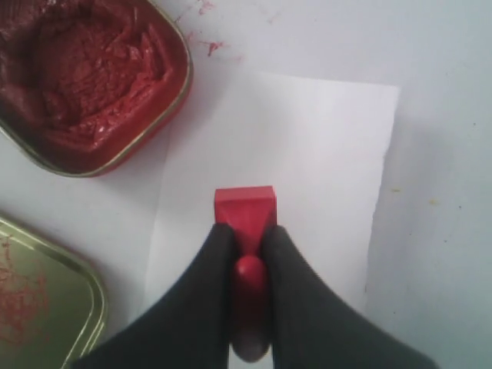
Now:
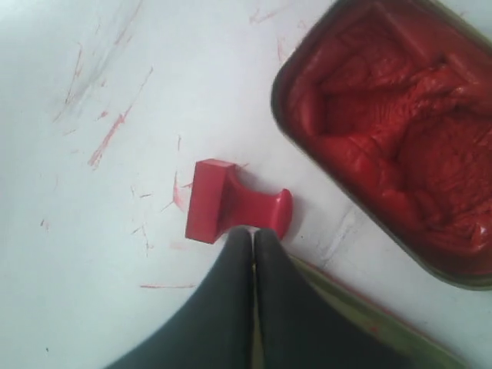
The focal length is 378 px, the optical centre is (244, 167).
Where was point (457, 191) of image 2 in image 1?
[86, 94]
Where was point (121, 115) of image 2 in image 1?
out of view
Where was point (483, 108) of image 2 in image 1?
[105, 14]
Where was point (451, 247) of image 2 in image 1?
[74, 145]
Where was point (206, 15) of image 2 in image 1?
out of view
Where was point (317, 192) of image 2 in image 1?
out of view
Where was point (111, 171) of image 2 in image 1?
out of view
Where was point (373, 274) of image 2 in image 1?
[7, 183]
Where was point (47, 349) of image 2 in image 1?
out of view
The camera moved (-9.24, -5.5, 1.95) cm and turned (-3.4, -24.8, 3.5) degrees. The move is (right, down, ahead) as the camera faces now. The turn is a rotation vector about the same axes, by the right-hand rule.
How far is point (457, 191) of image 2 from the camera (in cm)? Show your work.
Match in image 1: (86, 94)
Lens distortion: small
Without the rotation = (86, 94) rotated by (3.4, 24.8, -3.5) degrees = (253, 81)
Shift in x = 253 − 457 = -204 px
Pixels from centre = 253 − 244 = 9 px
Depth = (focal length × move right − pixels from centre × move ahead) / shift = (378 × (-9.24) − 9 × 1.95) / (-204) = (-3492.72 − 17.55) / (-204) = -3510.27 / (-204) = 17.2 cm
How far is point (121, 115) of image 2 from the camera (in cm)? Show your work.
Match in image 1: out of view, so can't triangulate
Depth ≈ 24.4 cm
